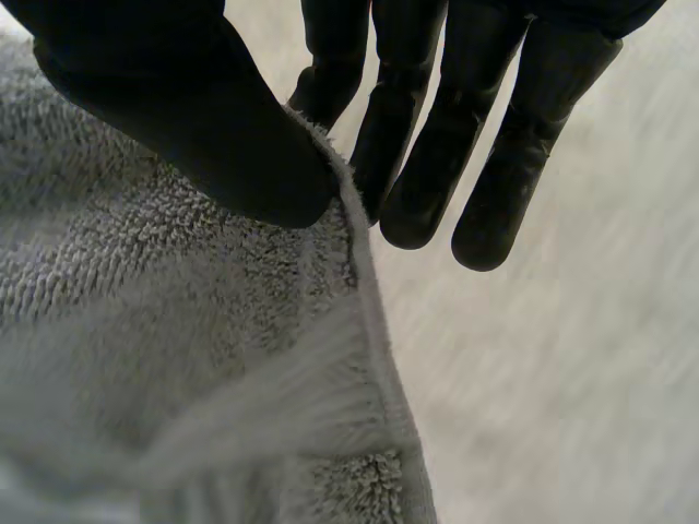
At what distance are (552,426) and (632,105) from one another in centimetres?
40.8

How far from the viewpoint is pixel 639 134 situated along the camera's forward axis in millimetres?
521

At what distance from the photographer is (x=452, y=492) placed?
0.55 metres

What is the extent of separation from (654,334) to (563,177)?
0.22m

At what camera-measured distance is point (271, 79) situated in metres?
0.70

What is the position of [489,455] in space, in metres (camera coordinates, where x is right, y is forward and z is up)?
(0.184, 0.544, -0.251)

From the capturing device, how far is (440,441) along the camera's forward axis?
56.5 cm

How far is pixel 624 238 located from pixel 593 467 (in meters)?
0.28

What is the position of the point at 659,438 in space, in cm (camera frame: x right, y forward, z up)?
(36.0, 48.9, -20.7)

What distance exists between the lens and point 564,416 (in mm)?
521

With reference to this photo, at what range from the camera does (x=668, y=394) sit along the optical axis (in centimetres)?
49.0

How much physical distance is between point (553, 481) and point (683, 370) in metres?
0.20

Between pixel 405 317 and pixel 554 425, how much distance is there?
0.735 feet

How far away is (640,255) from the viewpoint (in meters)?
0.51

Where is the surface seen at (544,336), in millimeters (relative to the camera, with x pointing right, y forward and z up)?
(249, 537, -98)

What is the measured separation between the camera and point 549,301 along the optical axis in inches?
21.16

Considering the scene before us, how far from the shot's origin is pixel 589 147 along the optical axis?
1.764 ft

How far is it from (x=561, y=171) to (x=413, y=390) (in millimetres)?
345
